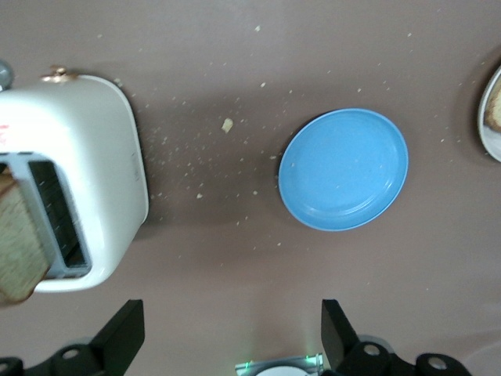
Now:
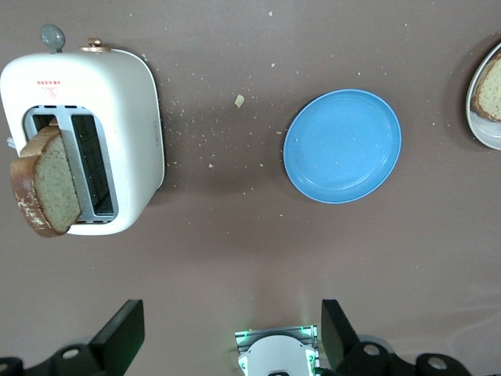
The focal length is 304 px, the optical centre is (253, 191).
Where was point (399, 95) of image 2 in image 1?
[404, 111]
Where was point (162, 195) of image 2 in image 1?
[148, 229]
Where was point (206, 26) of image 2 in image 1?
[185, 45]
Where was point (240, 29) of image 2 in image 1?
[224, 47]
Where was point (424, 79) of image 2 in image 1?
[431, 93]
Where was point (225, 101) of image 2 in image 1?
[212, 126]
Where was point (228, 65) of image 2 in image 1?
[212, 87]
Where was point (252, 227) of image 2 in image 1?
[248, 258]
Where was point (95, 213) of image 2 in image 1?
[67, 266]
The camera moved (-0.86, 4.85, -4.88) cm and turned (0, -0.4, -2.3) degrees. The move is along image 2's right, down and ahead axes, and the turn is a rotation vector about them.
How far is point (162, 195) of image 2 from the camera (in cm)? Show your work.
Match in image 1: (148, 229)
Lens distortion: small
Without the rotation = (148, 229) rotated by (0, 0.4, 2.3) degrees = (149, 225)
Disparity in y = 225 − 195 = 30 px
Pixels from centre = 225 − 191 = 34 px
Depth = (focal length × move down − pixels from centre × move ahead) ÷ disparity = (304 × 4.85 − 34 × (-4.88)) ÷ 30 = (1474.4 − (-165.92)) ÷ 30 = 1640.32 ÷ 30 = 54.7 cm
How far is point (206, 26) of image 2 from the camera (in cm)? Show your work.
Match in image 1: (185, 45)
Lens distortion: small
Without the rotation = (185, 45) rotated by (0, 0.4, 2.3) degrees = (193, 43)
Disparity in y = 43 − 26 = 17 px
Pixels from centre = 43 − 191 = -148 px
Depth = (focal length × move down − pixels from centre × move ahead) ÷ disparity = (304 × 4.85 − (-148) × (-4.88)) ÷ 17 = (1474.4 − 722.24) ÷ 17 = 752.16 ÷ 17 = 44.2 cm
